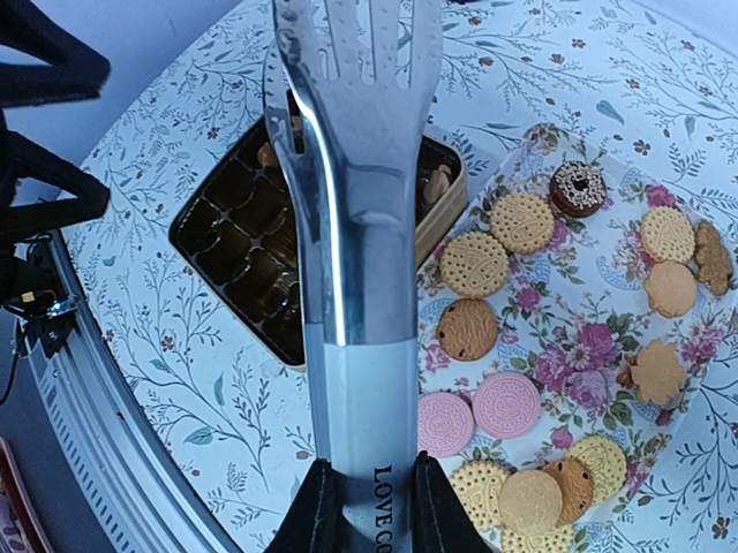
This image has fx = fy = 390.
What is the true 3D distance from the floral plate at <588, 346> to the dark doughnut at <577, 188>?
(A) 0.114 m
(B) 0.185 m
(C) 0.070 m
A
Does the camera see the surface at <612, 506> at a greater distance than the dark doughnut at <577, 188>?
(A) No
(B) Yes
A
What is the depth value of the floral plate at <588, 346>?
(A) 0.084 m
(B) 0.235 m
(C) 0.141 m
B
Between the surface at <403, 430> and the surface at <494, 202>, how far is it?
(A) 0.989 m
(B) 0.241 m
(C) 0.488 m
B
